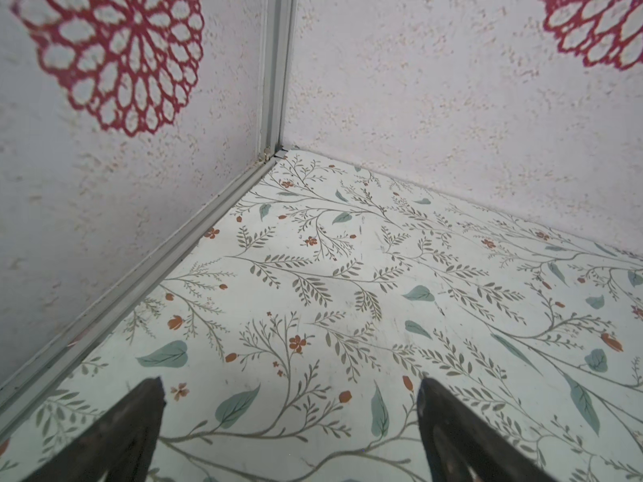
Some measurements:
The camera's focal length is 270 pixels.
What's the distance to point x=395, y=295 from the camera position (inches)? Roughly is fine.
around 10 in
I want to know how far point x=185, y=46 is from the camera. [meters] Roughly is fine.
around 0.25 m
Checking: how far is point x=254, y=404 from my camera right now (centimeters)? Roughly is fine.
around 17 cm
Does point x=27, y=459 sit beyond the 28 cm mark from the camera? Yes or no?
no
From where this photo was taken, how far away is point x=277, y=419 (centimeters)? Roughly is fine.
around 17 cm
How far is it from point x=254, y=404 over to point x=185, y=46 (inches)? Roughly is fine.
around 12 in
